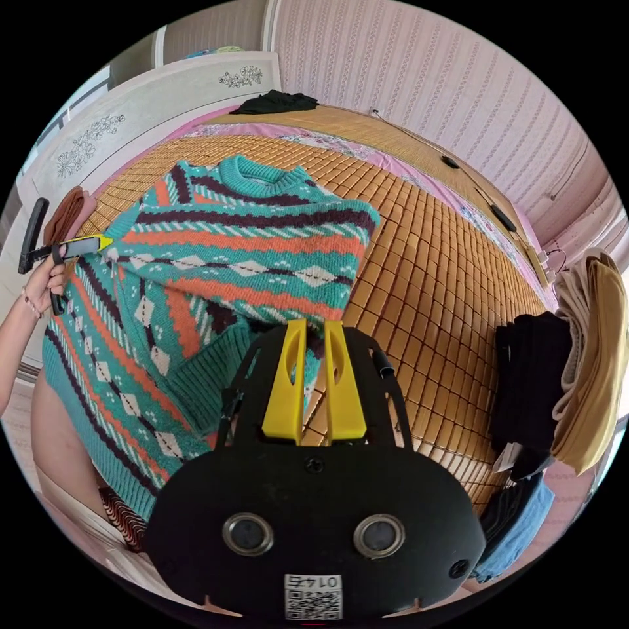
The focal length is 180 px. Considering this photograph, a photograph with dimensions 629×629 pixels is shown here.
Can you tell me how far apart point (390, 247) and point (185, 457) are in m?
0.451

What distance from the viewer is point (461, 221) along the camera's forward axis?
396 mm

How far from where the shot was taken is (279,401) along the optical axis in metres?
0.069

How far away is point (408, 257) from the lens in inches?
11.90

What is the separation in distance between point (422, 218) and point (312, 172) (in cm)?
29.1

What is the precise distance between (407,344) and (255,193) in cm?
37.9

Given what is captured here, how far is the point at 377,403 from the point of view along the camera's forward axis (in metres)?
0.067

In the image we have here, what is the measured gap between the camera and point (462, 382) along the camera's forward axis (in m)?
0.233

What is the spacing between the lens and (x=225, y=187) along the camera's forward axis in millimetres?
301

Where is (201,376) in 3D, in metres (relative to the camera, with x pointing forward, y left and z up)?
(0.177, 0.126, -0.064)

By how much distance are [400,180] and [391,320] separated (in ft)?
1.532

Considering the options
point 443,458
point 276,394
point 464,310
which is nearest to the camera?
point 276,394

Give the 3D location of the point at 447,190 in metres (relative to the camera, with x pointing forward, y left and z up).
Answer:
(0.465, -0.491, 0.472)

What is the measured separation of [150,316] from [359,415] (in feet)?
0.905

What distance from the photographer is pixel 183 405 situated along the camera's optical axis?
0.161m

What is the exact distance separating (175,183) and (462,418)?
0.722 meters

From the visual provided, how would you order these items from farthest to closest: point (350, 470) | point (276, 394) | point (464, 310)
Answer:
point (464, 310), point (276, 394), point (350, 470)

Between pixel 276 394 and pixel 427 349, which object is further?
pixel 427 349

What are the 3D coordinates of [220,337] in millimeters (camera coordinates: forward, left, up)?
(190, 105, -21)

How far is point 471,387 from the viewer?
0.760 ft

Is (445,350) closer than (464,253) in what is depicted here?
Yes

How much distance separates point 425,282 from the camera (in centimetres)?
28.7

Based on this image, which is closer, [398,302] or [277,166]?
[398,302]
